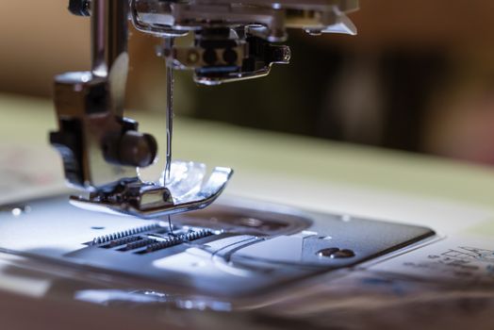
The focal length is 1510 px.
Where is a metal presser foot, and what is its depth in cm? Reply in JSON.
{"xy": [160, 195], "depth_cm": 25.2}
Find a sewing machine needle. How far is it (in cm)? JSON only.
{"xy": [169, 121], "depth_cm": 26.1}
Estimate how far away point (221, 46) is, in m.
0.246
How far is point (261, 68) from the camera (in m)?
0.257
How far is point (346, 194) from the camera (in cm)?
32.6
